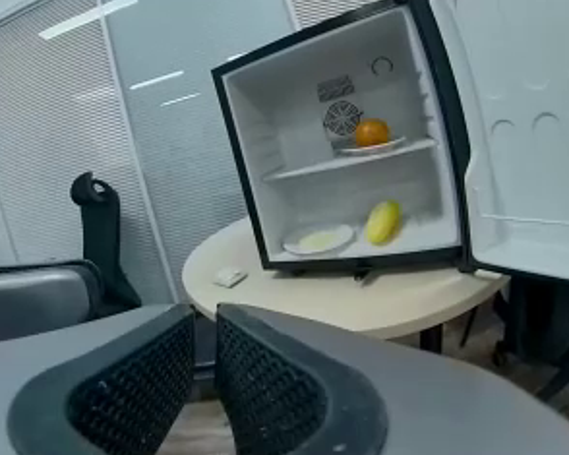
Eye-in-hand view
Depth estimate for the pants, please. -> No pants in view
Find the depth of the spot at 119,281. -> 1266 mm
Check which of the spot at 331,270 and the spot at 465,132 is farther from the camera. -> The spot at 331,270
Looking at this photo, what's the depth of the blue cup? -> Blue cup not found
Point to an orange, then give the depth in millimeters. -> 370,136, 552 mm
